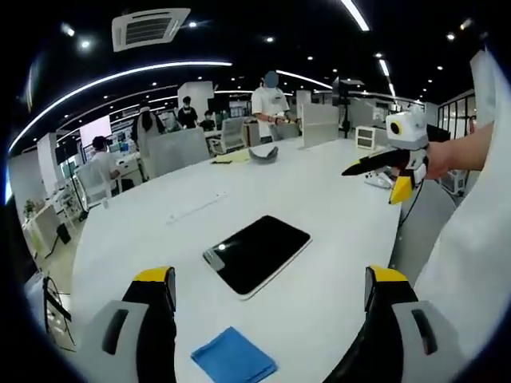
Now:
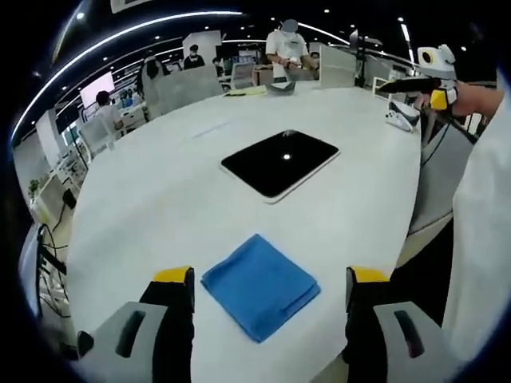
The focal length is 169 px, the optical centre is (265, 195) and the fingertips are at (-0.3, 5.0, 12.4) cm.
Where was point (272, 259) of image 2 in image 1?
[241, 347]
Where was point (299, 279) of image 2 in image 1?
[260, 361]
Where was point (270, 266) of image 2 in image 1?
[239, 351]
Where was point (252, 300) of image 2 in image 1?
[227, 372]
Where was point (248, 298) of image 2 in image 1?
[224, 371]
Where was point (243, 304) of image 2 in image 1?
[221, 375]
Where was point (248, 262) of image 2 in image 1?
[224, 347]
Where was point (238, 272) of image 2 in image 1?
[217, 352]
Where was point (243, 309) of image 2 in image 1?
[221, 377]
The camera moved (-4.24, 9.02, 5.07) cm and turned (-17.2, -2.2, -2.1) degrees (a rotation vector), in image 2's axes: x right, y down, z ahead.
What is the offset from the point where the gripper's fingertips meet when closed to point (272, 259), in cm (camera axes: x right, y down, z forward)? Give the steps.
Match in image 1: (241, 347)
Lens distortion: too large to triangulate
Estimated depth ≈ 18.5 cm
Right of the camera ≈ 0.8 cm
Down from the camera ≈ 7.5 cm
Offset = (right, down, depth) - fingertips = (0.8, 7.5, 18.5) - (-0.3, 5.0, 12.4) = (1.1, 2.5, 6.1) cm
Is that point where the fingertips would close? no
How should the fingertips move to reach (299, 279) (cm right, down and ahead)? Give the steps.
Match in image 1: (260, 361)
Lens distortion: too large to triangulate
Estimated depth ≈ 16.6 cm
Right of the camera ≈ 3.8 cm
Down from the camera ≈ 9.3 cm
Offset = (right, down, depth) - fingertips = (3.8, 9.3, 16.6) - (-0.3, 5.0, 12.4) = (4.1, 4.3, 4.2) cm
Is that point where the fingertips would close? no
